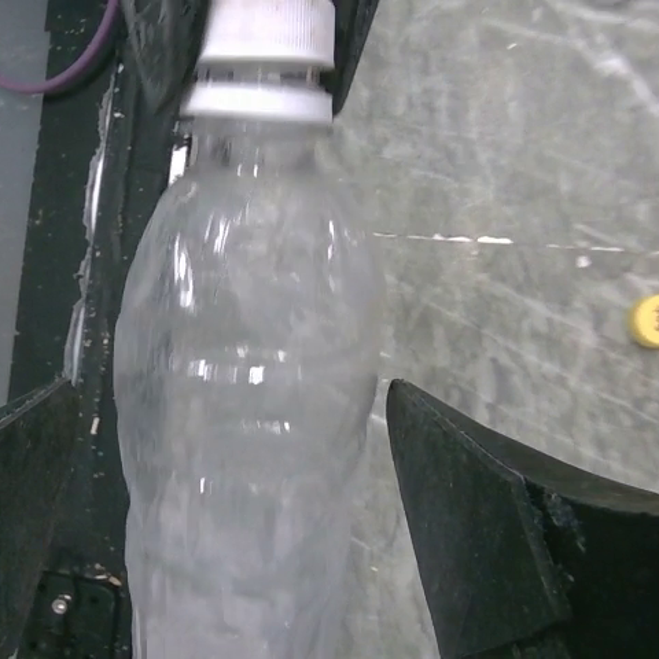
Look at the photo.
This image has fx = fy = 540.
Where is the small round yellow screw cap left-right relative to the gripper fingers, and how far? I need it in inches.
Right by 9.1 inches
